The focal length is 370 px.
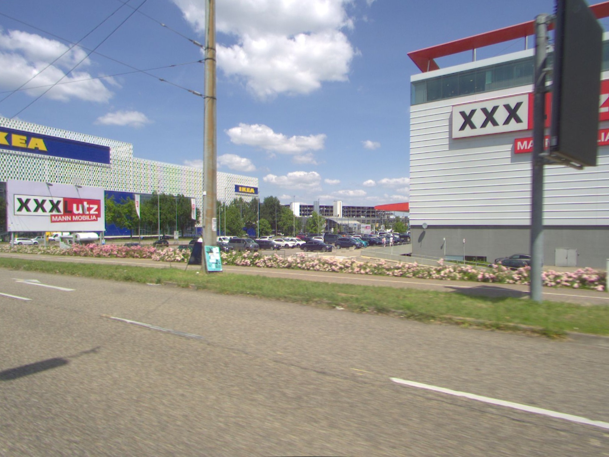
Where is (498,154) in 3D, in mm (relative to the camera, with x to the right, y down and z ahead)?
(25596, -9292, 49184)

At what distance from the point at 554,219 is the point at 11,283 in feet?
172

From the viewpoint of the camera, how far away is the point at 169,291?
10299 mm

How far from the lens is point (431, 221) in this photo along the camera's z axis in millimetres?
54081

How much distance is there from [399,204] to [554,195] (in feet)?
64.6

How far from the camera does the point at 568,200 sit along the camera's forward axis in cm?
4500

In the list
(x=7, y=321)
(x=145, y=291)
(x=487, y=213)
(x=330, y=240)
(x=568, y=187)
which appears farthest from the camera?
(x=330, y=240)

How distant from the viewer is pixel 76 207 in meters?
36.1

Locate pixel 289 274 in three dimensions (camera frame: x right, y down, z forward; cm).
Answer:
(-55, 158, 1349)

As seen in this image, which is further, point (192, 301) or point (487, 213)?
point (487, 213)

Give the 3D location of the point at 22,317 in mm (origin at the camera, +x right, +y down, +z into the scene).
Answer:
(-5237, 1580, 6943)

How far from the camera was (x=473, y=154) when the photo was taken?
50946mm

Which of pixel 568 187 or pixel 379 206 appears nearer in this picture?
pixel 568 187

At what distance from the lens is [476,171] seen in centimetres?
5074

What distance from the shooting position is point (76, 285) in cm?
1146

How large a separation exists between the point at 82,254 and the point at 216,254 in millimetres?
16236

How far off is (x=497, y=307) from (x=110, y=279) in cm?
1191

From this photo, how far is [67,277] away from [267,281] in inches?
314

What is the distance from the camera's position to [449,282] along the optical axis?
1151 centimetres

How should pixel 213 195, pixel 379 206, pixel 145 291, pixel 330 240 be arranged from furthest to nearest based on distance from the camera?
1. pixel 330 240
2. pixel 379 206
3. pixel 213 195
4. pixel 145 291

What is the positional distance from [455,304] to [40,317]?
8040 mm

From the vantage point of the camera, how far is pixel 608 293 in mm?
9382

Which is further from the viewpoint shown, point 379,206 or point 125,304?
point 379,206
